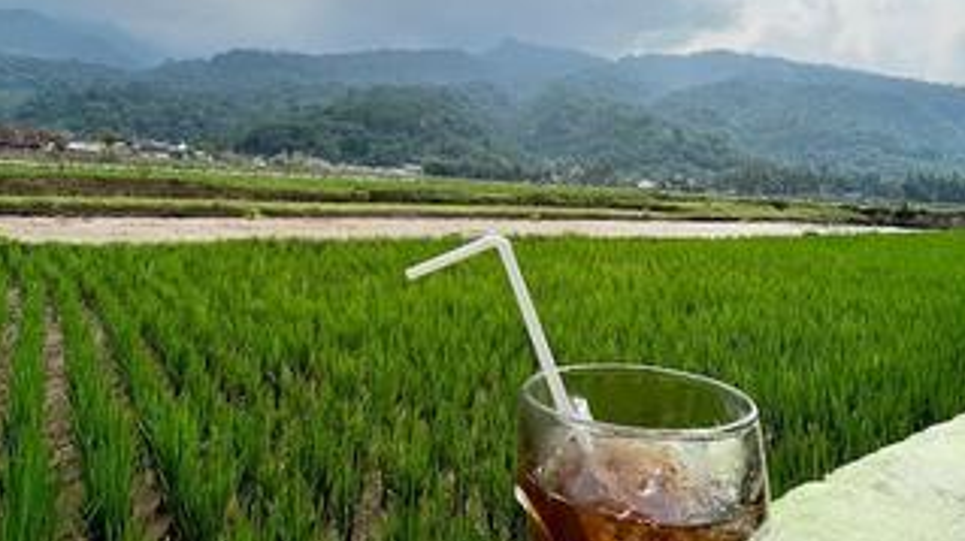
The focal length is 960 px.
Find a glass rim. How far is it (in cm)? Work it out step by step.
Location: (645, 430)
Endpoints: (518, 391), (757, 415)
Size in the image = √((757 − 518)² + (415 − 391)²) = 240 px
Actual size ≈ 6.9 cm
Distance = focal length × actual size ÷ size in the image = 960 × 6.9 ÷ 240 = 27.6 cm
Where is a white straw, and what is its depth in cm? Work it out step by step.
Location: (521, 303)
Endpoints: (461, 246), (576, 418)
Size in the image = √((576 − 461)² + (418 − 246)²) = 207 px
Actual size ≈ 6.4 cm
Distance = focal length × actual size ÷ size in the image = 960 × 6.4 ÷ 207 = 29.7 cm
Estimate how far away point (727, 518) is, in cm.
26.5
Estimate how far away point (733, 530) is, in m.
0.265
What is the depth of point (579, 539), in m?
0.274
